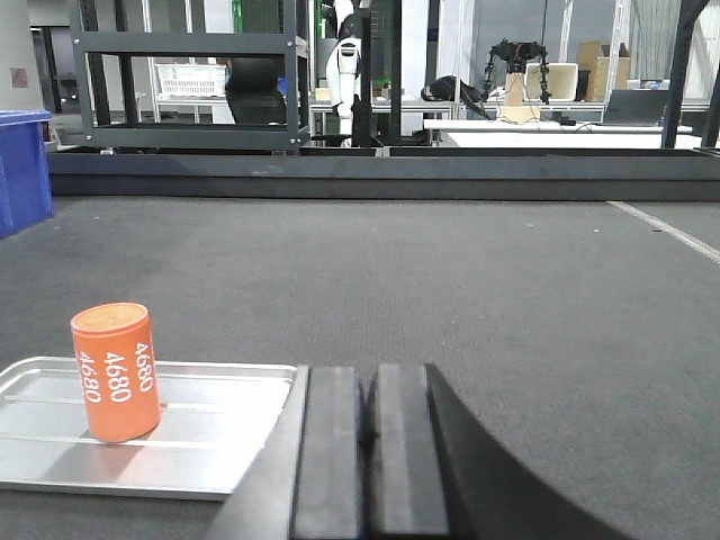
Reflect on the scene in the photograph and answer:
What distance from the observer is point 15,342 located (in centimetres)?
48.9

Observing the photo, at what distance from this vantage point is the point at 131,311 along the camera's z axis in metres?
0.382

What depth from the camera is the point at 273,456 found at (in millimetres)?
84

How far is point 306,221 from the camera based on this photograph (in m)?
0.921

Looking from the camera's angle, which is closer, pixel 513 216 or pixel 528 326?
pixel 528 326

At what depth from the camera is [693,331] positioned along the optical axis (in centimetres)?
52.9

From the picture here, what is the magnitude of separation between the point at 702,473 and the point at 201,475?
30.5 cm

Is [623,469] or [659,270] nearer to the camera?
[623,469]

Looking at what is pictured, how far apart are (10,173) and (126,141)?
3.133 ft

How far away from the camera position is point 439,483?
0.271 ft

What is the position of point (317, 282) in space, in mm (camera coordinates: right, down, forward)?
(-49, 37, 649)

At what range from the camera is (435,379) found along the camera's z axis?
10.4cm

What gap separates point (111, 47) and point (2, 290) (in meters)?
1.206

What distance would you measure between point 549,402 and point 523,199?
705 mm

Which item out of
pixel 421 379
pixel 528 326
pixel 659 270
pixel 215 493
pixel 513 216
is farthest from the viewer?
pixel 513 216

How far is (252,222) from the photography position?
0.912 metres

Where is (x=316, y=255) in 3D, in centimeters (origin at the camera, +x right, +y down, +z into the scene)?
(-5.8, 0.7, 74.7)

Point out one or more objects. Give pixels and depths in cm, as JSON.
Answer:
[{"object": "orange capacitor", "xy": [116, 370], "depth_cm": 36.2}, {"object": "dark rack", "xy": [191, 43], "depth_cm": 161.2}]
